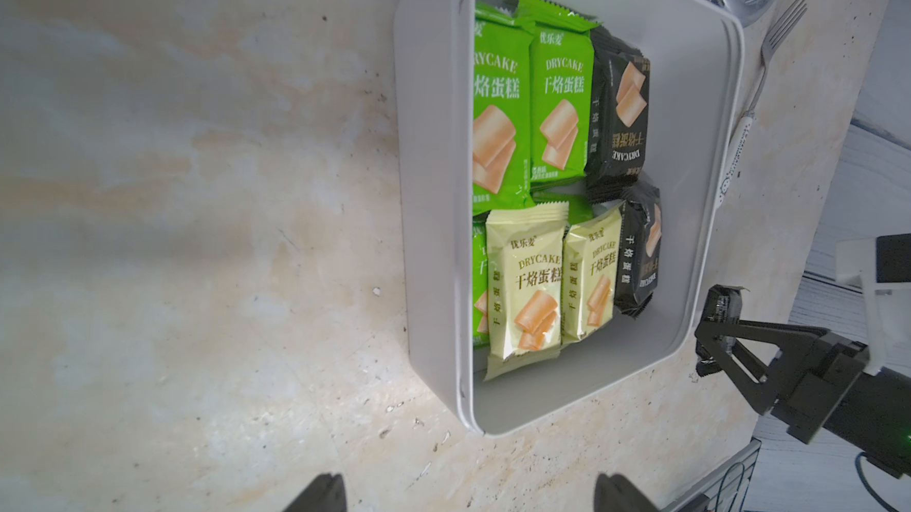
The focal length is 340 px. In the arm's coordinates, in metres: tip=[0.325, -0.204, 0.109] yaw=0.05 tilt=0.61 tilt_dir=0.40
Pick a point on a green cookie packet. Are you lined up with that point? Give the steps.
Green cookie packet: pixel (501, 57)
Going straight down, the gripper lands at: (351, 347)
Gap right in the image ≈ 0.058 m
Gap up in the image ≈ 0.118 m
Image right, in the arm's axes = (cos(yaw), sin(yaw)) = (cos(0.05), sin(0.05)) = (0.999, 0.050)
Image up, in the arm's axes = (-sin(yaw), cos(yaw)) = (-0.050, 0.999)
Move = gap right · image right + gap up · image up = 0.058 · (0.999, 0.050) + 0.118 · (-0.050, 0.999) = (0.052, 0.121) m
Target = tip + move = (0.325, -0.204) + (0.052, 0.121) = (0.377, -0.083) m
Length of the move = √(0.052² + 0.121²) = 0.132 m
Lined up (within 0.02 m)? 0.132 ≥ 0.02, so no
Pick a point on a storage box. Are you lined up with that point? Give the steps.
Storage box: pixel (690, 38)
Going straight down, the gripper lands at: (351, 347)
Gap right in the image ≈ 0.181 m
Gap up in the image ≈ 0.144 m
Image right, in the arm's axes = (cos(yaw), sin(yaw)) = (cos(0.05), sin(0.05)) = (0.999, 0.050)
Image up, in the arm's axes = (-sin(yaw), cos(yaw)) = (-0.050, 0.999)
Move = gap right · image right + gap up · image up = 0.181 · (0.999, 0.050) + 0.144 · (-0.050, 0.999) = (0.174, 0.153) m
Target = tip + move = (0.325, -0.204) + (0.174, 0.153) = (0.499, -0.051) m
Length of the move = √(0.174² + 0.153²) = 0.232 m
Lined up (within 0.02 m)? 0.232 ≥ 0.02, so no
